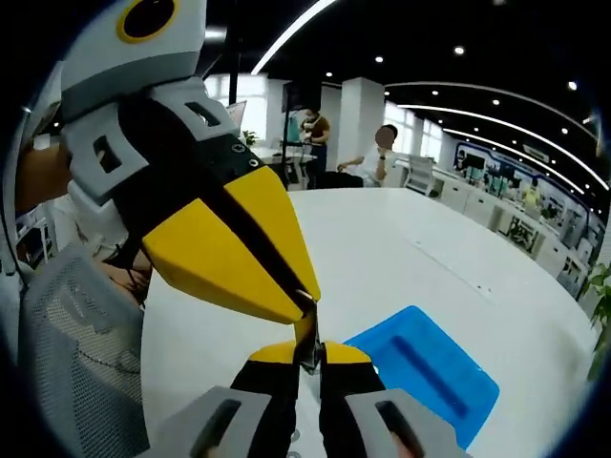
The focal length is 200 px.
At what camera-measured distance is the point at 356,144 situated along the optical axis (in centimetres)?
334.1

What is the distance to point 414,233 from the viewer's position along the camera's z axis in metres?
0.526

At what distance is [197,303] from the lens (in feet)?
0.848

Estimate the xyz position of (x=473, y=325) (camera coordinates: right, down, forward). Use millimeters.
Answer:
(278, 142, 234)

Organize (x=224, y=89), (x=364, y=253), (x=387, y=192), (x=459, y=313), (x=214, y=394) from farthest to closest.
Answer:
1. (x=224, y=89)
2. (x=387, y=192)
3. (x=364, y=253)
4. (x=459, y=313)
5. (x=214, y=394)

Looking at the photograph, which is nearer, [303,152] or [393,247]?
[393,247]

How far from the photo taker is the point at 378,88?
291.9cm

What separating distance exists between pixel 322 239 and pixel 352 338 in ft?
0.965

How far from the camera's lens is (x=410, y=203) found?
0.783m

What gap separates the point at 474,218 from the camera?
1.817 m

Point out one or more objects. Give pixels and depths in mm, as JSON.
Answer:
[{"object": "tweezers", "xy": [305, 332], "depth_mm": 80}]

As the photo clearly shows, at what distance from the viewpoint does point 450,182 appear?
6.821ft

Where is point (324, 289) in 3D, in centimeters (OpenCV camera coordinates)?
(2.4, 7.6, 31.4)

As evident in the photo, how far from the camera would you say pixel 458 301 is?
289 millimetres

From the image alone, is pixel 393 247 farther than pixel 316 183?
No

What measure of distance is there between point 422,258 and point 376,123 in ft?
12.606

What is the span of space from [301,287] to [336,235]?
1.375ft

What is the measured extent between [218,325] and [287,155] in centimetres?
203.0
